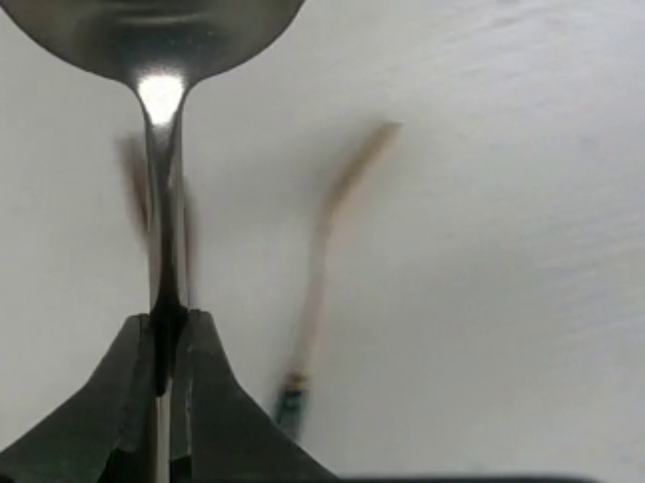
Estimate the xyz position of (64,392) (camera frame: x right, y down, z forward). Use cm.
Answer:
(-11.7, 6.9, 34.6)

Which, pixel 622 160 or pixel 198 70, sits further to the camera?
pixel 622 160

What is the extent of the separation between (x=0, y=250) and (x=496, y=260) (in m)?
0.214

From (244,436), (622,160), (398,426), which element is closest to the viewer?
(244,436)

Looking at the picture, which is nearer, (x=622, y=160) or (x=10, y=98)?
(x=622, y=160)

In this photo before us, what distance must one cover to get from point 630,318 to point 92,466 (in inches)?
10.56

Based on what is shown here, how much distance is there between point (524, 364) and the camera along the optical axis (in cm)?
31.6

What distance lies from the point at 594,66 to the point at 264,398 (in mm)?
180

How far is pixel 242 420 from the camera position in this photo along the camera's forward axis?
92 mm

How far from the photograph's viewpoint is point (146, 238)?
33.3 cm

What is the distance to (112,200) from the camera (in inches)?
13.18

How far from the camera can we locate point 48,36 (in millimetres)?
118

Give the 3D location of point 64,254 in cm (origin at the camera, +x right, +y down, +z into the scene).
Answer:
(-11.5, 0.6, 34.0)

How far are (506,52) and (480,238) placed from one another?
2.76 inches

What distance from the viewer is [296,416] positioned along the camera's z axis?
32.7 centimetres

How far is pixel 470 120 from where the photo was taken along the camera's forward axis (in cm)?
31.0

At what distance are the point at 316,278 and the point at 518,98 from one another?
0.103m

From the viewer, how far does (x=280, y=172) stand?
1.059ft

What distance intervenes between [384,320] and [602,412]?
8.6cm

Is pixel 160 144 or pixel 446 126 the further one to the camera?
pixel 446 126

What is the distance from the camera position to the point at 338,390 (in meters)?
0.327

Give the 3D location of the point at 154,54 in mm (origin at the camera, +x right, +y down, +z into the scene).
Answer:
(-27, -30, 123)

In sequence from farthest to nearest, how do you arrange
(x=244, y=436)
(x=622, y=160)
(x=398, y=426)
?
(x=398, y=426) → (x=622, y=160) → (x=244, y=436)
